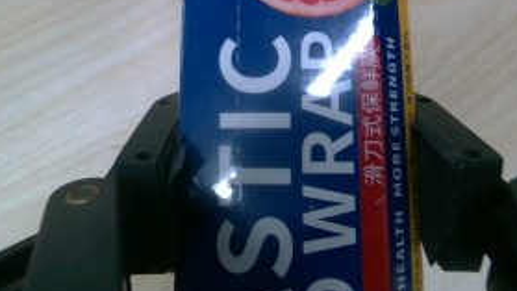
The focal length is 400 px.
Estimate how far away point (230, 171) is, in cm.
8.2
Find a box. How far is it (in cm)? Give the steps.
Pixel: (297, 117)
Opposite edges: (182, 94), (412, 94)
Span in pixels = 412 − 182 = 230 px
Actual span ≈ 4.9 cm
Depth = focal length × actual span ÷ span in pixels = 400 × 4.9 ÷ 230 = 8.5 cm
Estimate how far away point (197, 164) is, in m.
0.083
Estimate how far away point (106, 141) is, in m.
0.148
